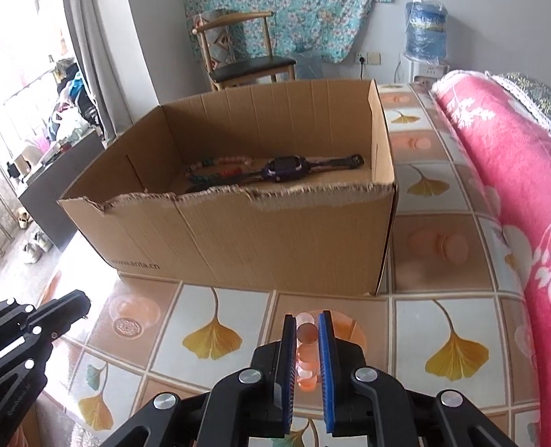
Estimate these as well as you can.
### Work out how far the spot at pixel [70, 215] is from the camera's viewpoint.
It's roughly 22.4 cm from the lens.

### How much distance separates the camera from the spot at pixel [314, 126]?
Around 34.0 cm.

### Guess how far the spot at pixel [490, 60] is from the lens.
121.3 cm from the camera.

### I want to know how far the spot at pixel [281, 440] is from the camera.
Depth: 14.3 cm.

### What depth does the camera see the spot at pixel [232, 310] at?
It's 22.6 cm away.

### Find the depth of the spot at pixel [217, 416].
It's about 5.7 cm away.

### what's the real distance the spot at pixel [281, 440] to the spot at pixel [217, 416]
It's about 12.8 cm.

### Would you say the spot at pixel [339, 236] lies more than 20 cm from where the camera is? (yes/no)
No.

